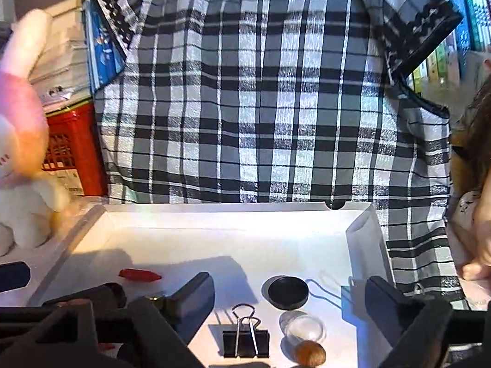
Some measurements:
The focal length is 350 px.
If pixel rows were numbered from the bottom of the photo upward, which of the black disc or the small brown nut at (x=310, y=352) would sit on a higher-numbered row? -> the black disc
If each object's y is its pixel distance from the top edge of the image, which is farther from zero, the small brown nut at (x=310, y=352) or the black disc? -> the small brown nut
